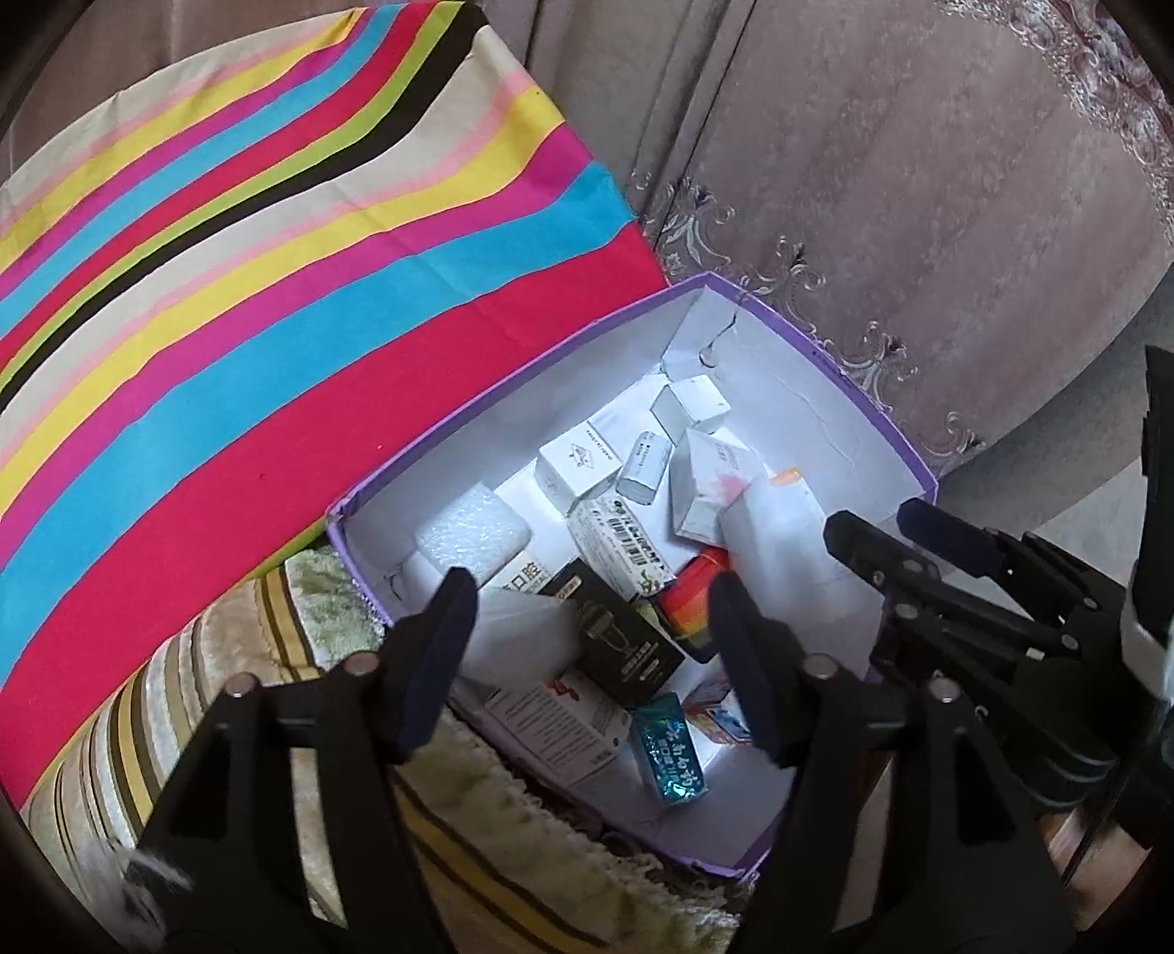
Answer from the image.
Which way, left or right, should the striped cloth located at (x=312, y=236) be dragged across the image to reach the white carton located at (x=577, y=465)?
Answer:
right
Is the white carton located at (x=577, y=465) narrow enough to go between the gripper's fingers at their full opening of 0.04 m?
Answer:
No.
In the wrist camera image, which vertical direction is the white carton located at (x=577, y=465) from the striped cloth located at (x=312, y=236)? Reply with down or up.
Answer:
down
